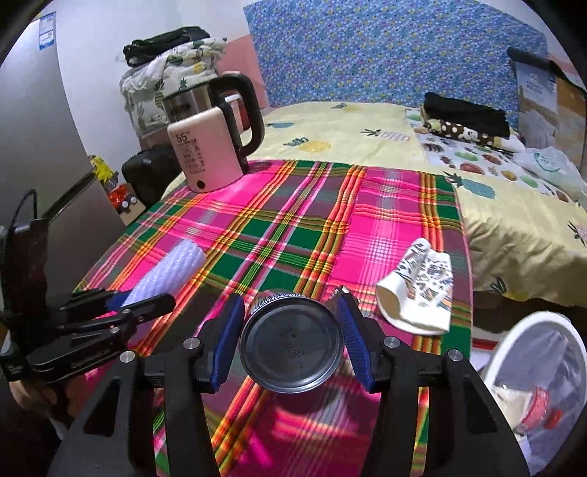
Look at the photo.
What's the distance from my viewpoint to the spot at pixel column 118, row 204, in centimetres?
86.9 centimetres

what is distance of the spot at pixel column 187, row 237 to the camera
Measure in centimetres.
32.8 centimetres

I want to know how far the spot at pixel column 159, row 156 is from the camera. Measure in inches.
33.8 inches

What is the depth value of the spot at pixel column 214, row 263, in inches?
10.9 inches

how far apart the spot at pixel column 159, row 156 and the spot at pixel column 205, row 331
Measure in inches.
41.1 inches

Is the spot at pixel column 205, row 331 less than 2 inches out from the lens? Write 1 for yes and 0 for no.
0

